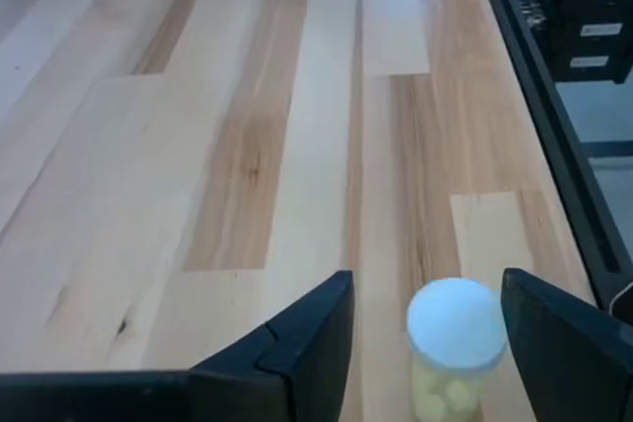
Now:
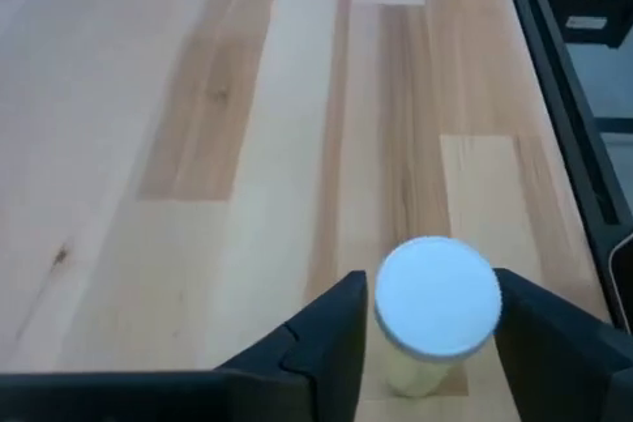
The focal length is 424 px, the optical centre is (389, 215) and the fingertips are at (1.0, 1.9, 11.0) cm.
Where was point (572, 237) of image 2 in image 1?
[576, 283]
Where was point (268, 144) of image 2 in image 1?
[296, 214]
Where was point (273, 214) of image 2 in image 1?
[304, 279]
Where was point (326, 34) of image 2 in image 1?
[343, 107]
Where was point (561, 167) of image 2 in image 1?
[562, 216]
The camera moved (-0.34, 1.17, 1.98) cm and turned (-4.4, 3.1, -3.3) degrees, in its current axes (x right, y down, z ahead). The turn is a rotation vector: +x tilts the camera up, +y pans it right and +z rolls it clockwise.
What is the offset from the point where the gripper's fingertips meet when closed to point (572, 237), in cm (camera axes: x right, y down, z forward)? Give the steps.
In image 1: (576, 283)
Lens distortion: small
Corrected for the turn = (576, 283) rotated by (4.4, -3.1, 3.3) degrees = (544, 258)
Parallax in x = 544 - 572 = -28 px
Pixels from centre = 544 - 389 = 155 px
Depth = (focal length * move right - pixels from centre * move ahead) / parallax = (424 * (-0.34) - 155 * 1.98) / (-28) = (-144.16 - 306.9) / (-28) = -451.06 / (-28) = 16.1 cm
Right of the camera = (x - centre x) * depth / focal length = (572 - 389) * 16.1 / 424 = 6.9 cm
Down from the camera = (y - centre y) * depth / focal length = (237 - 215) * 16.1 / 424 = 0.8 cm
From the fingertips = (right, down, depth) - fingertips = (6.9, 0.8, 16.1) - (1.0, 1.9, 11.0) = (5.9, -1.1, 5.1) cm
Between the fingers? no
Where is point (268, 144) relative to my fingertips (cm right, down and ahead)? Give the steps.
In image 1: (296, 214)
Lens distortion: small
Corrected for the turn = (296, 214) rotated by (4.4, -3.1, 3.3) degrees = (272, 175)
Parallax in y = 175 - 144 = 31 px
Pixels from centre = 175 - 215 = -40 px
Depth = (focal length * move down - pixels from centre * move ahead) / parallax = (424 * 1.17 - (-40) * 1.98) / 31 = (496.08 - (-79.2)) / 31 = 575.28 / 31 = 18.6 cm
Right of the camera = (x - centre x) * depth / focal length = (268 - 389) * 18.6 / 424 = -5.3 cm
Down from the camera = (y - centre y) * depth / focal length = (144 - 215) * 18.6 / 424 = -3.1 cm
From the fingertips = (right, down, depth) - fingertips = (-5.3, -3.1, 18.6) - (1.0, 1.9, 11.0) = (-6.3, -5.0, 7.6) cm
Between the fingers? no
